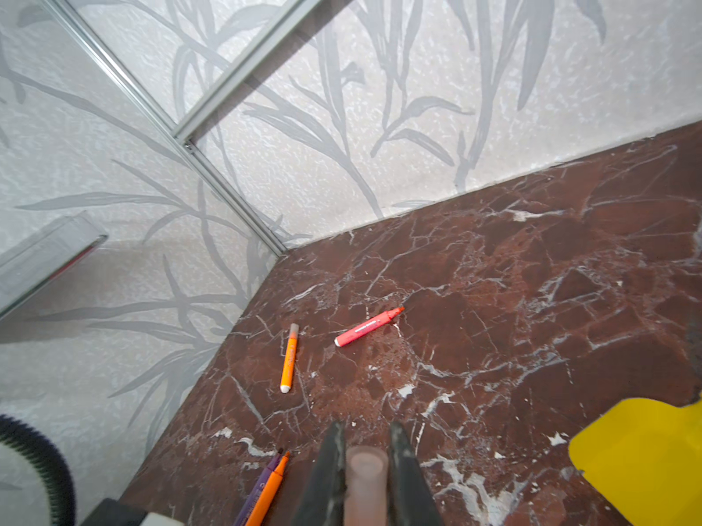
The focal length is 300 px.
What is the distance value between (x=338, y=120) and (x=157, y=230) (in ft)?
1.64

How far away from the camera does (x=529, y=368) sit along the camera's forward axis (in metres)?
0.29

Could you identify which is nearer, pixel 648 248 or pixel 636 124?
pixel 648 248

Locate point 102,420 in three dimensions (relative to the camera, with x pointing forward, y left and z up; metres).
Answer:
(0.611, 0.498, -0.296)

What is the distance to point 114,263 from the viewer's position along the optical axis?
66.5cm

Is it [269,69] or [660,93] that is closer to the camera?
[660,93]

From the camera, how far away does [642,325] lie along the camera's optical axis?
25.8 centimetres

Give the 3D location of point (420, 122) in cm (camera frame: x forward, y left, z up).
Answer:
(54.5, -12.8, 24.3)

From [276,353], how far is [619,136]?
0.67 m

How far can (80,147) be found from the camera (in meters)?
0.65

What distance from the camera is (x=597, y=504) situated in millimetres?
206

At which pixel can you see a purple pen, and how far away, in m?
[261,487], 0.373 m

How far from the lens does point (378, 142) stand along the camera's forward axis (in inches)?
23.75

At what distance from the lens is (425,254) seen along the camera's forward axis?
0.51 meters

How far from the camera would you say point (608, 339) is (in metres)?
0.27

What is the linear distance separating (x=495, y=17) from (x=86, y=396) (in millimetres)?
938

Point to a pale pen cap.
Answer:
[364, 482]

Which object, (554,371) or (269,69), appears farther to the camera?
(269,69)

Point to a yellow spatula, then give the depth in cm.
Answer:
(663,450), 19.8 cm

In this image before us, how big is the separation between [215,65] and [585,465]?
80.0cm
